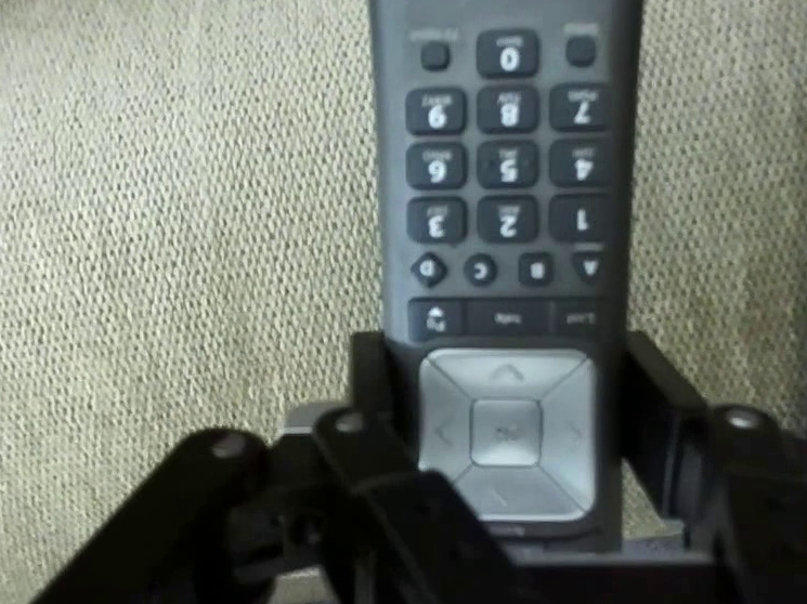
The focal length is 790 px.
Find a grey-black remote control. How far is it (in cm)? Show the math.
Location: (506, 176)
Edges: (381, 242), (629, 231)
Size in pixels = sqrt((629 - 381)^2 + (242 - 231)^2) = 248 px
True size ≈ 4.6 cm
Depth = focal length * true size / size in pixels = 790 * 4.6 / 248 = 14.7 cm
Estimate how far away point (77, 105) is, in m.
0.28
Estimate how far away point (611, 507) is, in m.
0.15
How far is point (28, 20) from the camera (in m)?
0.32
